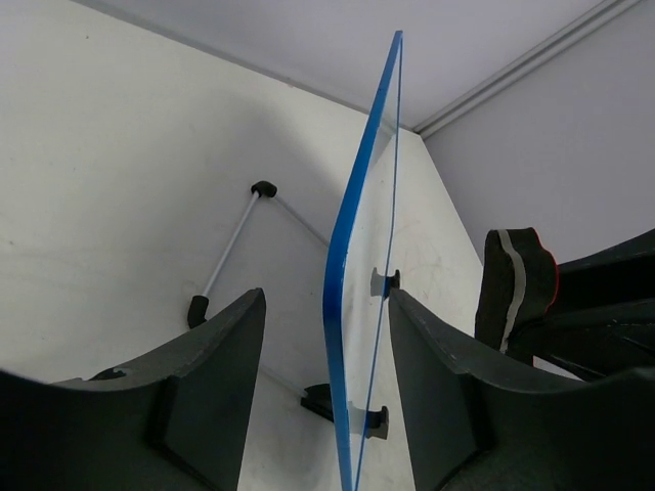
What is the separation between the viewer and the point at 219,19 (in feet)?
1.280

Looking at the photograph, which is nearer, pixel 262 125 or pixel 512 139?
pixel 262 125

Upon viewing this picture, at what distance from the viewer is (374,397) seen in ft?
1.141

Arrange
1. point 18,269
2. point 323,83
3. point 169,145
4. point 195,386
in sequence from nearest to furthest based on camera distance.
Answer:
1. point 195,386
2. point 18,269
3. point 169,145
4. point 323,83

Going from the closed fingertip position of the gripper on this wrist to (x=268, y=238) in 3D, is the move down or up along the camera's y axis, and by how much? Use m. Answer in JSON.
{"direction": "up", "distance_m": 0.028}

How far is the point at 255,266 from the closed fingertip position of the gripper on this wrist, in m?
0.168

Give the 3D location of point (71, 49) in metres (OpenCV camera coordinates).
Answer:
(-0.172, -0.134, 0.263)

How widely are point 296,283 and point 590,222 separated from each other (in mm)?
606

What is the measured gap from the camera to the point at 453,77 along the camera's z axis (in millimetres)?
701

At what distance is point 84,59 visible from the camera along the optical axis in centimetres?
26.9

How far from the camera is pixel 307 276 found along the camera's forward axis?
0.350 metres

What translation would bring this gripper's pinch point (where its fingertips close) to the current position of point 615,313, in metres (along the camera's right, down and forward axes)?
(0.117, 0.008, 0.010)

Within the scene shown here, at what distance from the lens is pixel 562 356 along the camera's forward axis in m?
0.172

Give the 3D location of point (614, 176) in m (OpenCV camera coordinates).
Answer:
(0.480, -0.128, 0.670)

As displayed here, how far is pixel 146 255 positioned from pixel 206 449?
18.8cm

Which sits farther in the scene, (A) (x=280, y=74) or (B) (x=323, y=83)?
(B) (x=323, y=83)

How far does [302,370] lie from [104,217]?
169 millimetres

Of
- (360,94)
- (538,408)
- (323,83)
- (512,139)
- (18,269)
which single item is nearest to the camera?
(538,408)

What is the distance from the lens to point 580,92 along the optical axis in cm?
68.8

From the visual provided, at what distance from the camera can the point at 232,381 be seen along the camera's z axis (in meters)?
0.099

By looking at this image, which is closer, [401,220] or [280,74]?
[280,74]

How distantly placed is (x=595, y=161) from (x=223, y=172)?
0.657 metres

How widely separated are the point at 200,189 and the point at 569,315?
0.813ft

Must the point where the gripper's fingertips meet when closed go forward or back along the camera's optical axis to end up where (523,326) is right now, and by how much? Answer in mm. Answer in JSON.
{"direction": "forward", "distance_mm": 21}

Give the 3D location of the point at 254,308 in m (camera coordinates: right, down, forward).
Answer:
(-0.024, 0.018, 0.127)

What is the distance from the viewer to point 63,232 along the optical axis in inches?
8.34

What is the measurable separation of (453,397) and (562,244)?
764mm
